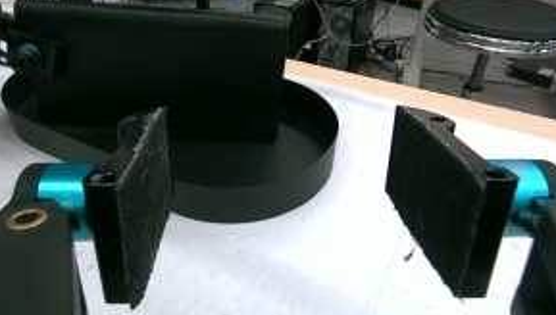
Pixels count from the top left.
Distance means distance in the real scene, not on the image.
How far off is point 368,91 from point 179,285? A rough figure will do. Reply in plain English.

Just about 0.30 m.

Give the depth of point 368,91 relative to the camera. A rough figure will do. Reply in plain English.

Around 0.44 m.

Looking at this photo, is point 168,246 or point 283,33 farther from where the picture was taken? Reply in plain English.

Point 283,33 is deeper.

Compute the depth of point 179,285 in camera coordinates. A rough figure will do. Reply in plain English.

0.22 m, roughly.

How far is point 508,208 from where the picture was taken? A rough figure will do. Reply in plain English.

I'd estimate 0.08 m.

